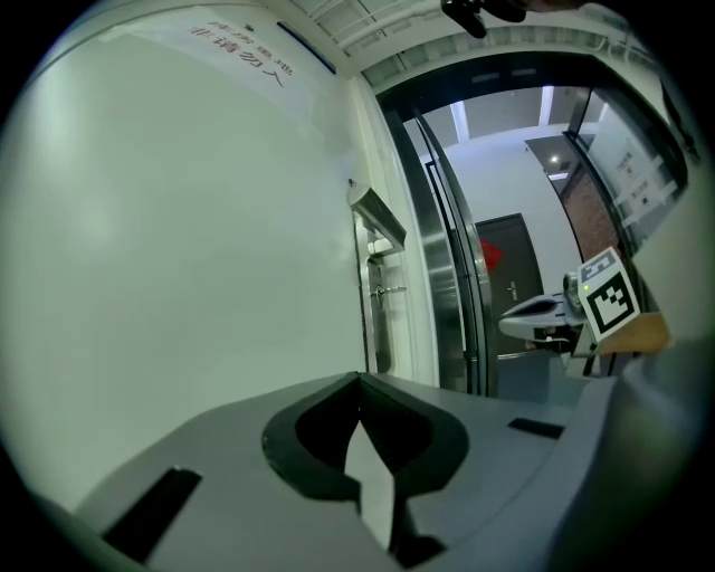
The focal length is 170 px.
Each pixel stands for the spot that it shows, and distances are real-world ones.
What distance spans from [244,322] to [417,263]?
1.043 ft

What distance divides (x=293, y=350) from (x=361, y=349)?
10.0 centimetres

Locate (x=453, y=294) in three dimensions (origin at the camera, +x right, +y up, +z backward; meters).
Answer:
(0.309, -0.026, -0.495)

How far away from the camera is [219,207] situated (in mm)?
95

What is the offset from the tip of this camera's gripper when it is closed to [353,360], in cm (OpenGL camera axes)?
(-1.1, -3.5, -8.0)

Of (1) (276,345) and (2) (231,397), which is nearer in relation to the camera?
(2) (231,397)

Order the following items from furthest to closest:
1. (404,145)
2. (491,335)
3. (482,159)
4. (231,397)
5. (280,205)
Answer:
(482,159), (404,145), (491,335), (280,205), (231,397)

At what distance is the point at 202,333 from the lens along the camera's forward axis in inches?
3.06

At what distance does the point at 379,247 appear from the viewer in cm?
24.4

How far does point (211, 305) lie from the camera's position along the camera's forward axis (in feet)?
0.28

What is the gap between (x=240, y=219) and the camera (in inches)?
4.30

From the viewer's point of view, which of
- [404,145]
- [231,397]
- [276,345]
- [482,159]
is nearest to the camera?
[231,397]

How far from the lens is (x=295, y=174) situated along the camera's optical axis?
0.16 m

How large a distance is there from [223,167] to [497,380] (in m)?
0.78

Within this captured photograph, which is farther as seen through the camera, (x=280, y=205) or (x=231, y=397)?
(x=280, y=205)

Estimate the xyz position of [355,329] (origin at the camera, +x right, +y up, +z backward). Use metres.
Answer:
(0.000, -0.053, -0.205)

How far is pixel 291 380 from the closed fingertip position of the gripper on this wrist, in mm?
65

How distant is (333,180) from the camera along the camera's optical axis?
0.22 m

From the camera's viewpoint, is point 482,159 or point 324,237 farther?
point 482,159

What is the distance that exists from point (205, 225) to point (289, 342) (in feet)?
0.35

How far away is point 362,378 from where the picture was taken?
97mm

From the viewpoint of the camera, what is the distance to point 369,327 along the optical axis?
0.715 ft

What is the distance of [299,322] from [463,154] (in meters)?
4.42

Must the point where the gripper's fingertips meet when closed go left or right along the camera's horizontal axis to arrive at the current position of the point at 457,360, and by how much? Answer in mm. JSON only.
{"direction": "right", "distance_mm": 314}

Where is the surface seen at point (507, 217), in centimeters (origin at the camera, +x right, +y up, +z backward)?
(268.1, 122.3, -226.2)

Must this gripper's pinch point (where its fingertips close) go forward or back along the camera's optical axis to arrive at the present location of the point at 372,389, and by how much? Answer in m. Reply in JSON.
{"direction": "back", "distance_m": 0.023}

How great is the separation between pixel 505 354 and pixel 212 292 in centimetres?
348.9
